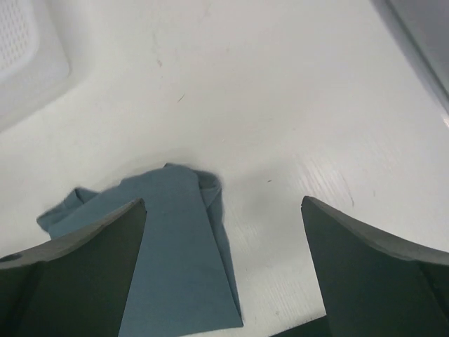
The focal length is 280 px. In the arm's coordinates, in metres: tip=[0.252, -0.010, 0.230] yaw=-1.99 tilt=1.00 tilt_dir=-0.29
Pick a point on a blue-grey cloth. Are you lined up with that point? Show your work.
Blue-grey cloth: pixel (183, 291)
Going straight down, the gripper lands at: (259, 200)
Gap right in the picture ≈ -0.106 m
Gap up in the picture ≈ -0.124 m
Picture right, in the arm's axes = (cos(yaw), sin(yaw)) = (cos(-1.99), sin(-1.99)) = (-0.407, -0.913)
Picture up, in the arm's axes = (-sin(yaw), cos(yaw)) = (0.913, -0.407)
Move = gap right · picture right + gap up · picture up = -0.106 · (-0.407, -0.913) + (-0.124) · (0.913, -0.407) = (-0.070, 0.147) m
Target = tip + move = (0.252, -0.010) + (-0.070, 0.147) = (0.182, 0.137) m
Length of the move = √((-0.070)² + 0.147²) = 0.163 m
Lined up (within 0.02 m)? 0.163 ≥ 0.02, so no
